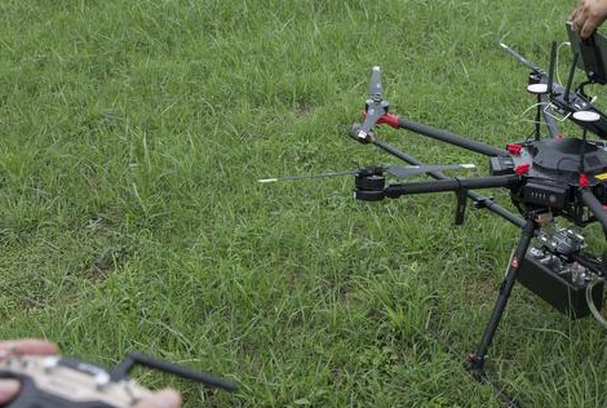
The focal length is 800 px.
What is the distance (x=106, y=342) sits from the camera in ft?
9.95

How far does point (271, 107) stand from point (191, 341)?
2106 mm

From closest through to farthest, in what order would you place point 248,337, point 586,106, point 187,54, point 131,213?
point 586,106
point 248,337
point 131,213
point 187,54

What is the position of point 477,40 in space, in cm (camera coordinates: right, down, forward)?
(123, -116, 554)

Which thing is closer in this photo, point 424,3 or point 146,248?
point 146,248

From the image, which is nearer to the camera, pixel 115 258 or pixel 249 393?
pixel 249 393

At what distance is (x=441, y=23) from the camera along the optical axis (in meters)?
5.93

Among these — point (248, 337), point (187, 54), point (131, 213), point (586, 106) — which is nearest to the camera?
point (586, 106)

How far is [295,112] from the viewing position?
470 centimetres

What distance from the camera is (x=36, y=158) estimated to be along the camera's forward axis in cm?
435

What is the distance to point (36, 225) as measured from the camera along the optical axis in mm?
3821

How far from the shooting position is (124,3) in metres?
6.57

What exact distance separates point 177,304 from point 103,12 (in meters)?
3.91

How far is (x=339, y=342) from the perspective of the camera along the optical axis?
9.61 ft

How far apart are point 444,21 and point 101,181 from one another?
3.09m

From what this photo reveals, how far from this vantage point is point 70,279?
3458mm

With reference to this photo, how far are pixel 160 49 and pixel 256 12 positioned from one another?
0.93 m

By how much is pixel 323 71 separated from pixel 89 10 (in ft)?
7.80

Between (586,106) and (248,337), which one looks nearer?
(586,106)

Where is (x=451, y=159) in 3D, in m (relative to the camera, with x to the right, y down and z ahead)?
(0.76, -0.23, 4.04)

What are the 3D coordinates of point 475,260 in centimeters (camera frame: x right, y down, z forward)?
(73, 24, 331)

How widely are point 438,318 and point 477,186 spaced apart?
0.94 metres

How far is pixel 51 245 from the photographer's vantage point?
366 cm
